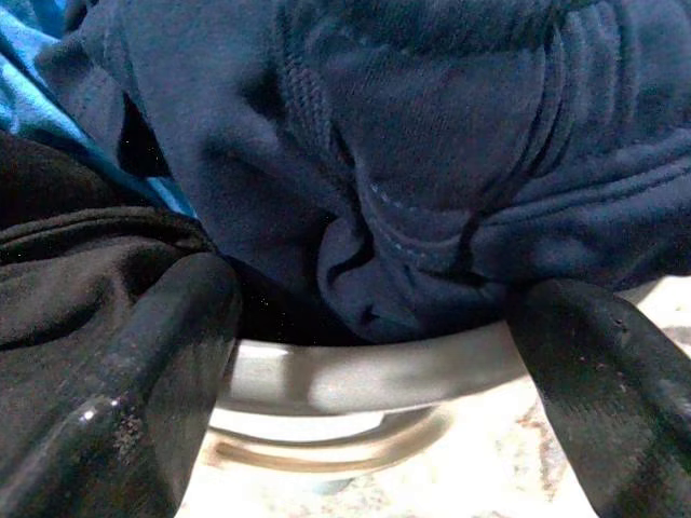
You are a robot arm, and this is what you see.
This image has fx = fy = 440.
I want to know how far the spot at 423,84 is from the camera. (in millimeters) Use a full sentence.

The spot at 423,84 has a depth from the camera of 69 millimeters.

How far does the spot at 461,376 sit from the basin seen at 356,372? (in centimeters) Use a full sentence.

The Euclidean distance from the basin seen at 356,372 to the spot at 461,376 measures 2.4 centimeters.

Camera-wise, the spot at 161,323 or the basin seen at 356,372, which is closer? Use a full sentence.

Between the basin seen at 356,372 and the spot at 161,323, the nearer to the camera turns out to be the spot at 161,323.

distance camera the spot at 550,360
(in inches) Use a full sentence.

The range from the camera to the spot at 550,360 is 3.4 inches.

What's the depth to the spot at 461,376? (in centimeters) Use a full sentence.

The spot at 461,376 has a depth from the camera of 10.2 centimeters.

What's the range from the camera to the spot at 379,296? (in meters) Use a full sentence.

The camera is separated from the spot at 379,296 by 0.105 meters.

